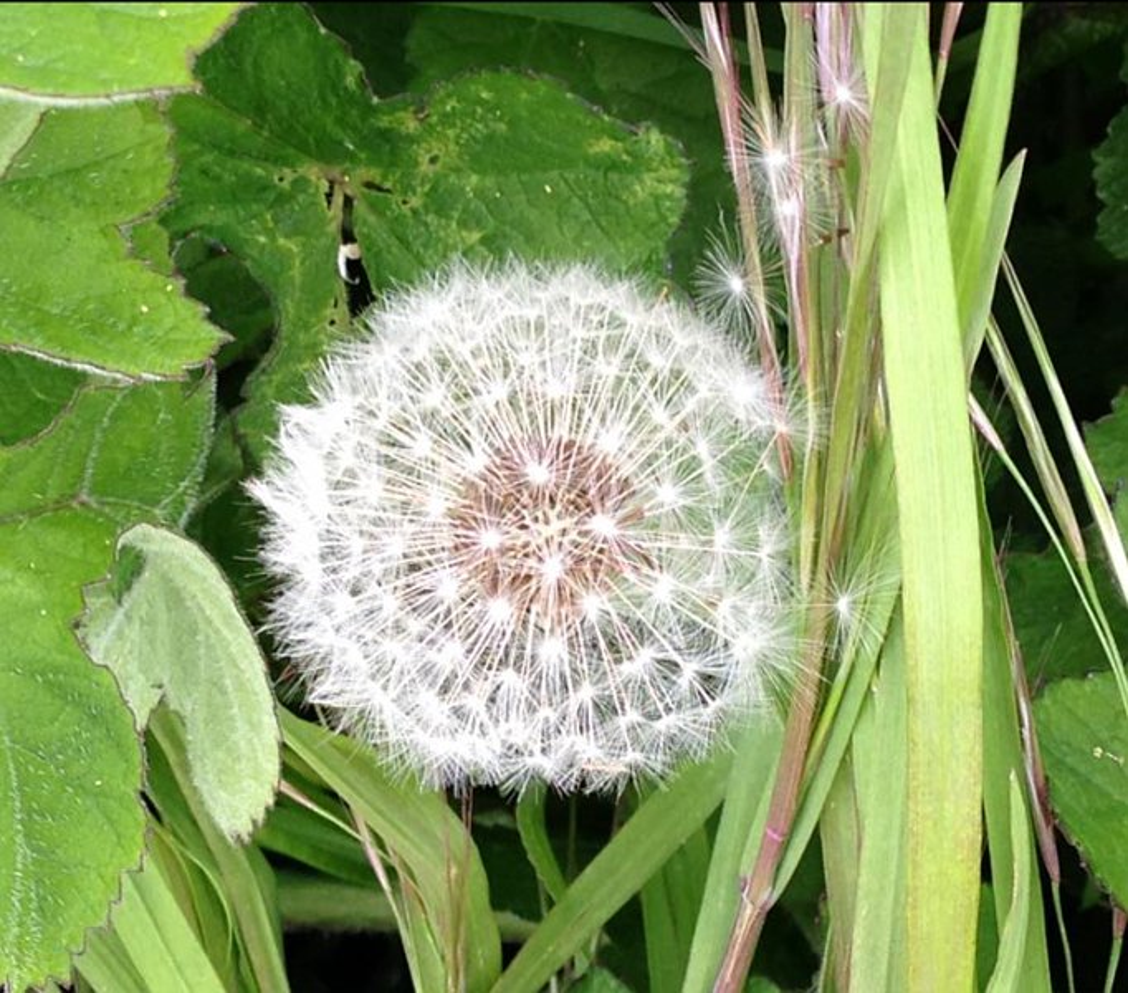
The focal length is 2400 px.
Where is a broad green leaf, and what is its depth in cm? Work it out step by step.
Pixel: (191, 671)
Endpoints: (128, 532), (260, 820)
Apparent size = sqrt((260 - 128)**2 + (820 - 532)**2) = 317 px
Actual size ~ 2.9 cm
Depth = focal length * actual size / apparent size = 2400 * 2.9 / 317 = 22.0 cm
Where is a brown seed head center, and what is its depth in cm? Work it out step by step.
Pixel: (546, 527)
Endpoints: (498, 596), (599, 452)
Apparent size = sqrt((599 - 498)**2 + (596 - 452)**2) = 176 px
Actual size ~ 1.6 cm
Depth = focal length * actual size / apparent size = 2400 * 1.6 / 176 = 21.8 cm
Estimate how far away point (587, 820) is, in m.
0.267
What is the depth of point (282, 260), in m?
0.239
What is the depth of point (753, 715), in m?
0.225
